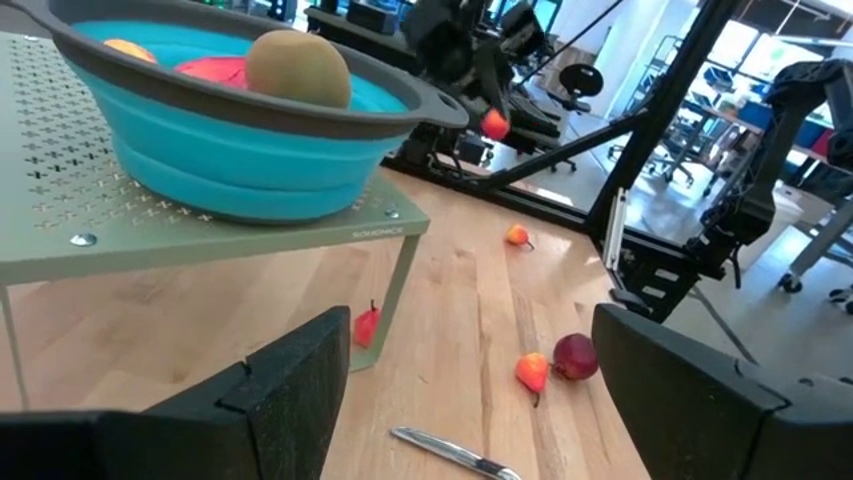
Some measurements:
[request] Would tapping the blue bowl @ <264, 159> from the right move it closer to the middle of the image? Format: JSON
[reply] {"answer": "no"}
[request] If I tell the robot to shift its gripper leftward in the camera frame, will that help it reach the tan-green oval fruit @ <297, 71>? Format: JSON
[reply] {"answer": "yes"}
